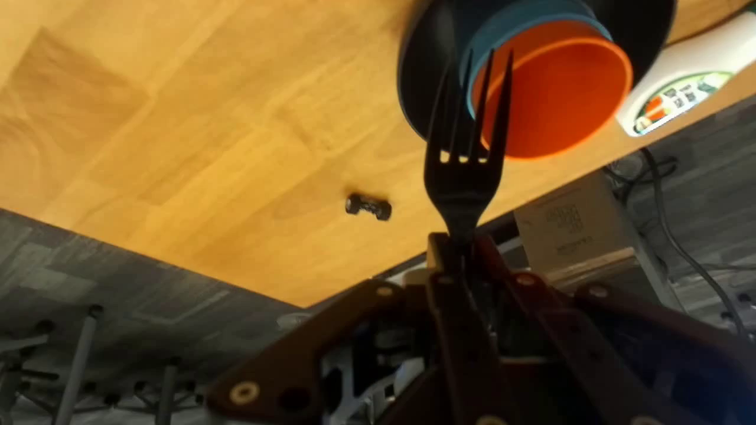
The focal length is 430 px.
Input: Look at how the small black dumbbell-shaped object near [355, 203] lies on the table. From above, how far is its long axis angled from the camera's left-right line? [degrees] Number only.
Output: 25
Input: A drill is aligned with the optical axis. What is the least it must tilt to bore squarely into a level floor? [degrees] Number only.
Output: 55
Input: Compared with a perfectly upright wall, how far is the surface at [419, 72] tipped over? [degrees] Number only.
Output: 30
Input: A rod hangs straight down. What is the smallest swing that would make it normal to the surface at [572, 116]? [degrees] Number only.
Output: 79
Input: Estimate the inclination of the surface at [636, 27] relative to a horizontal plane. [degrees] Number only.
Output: 65
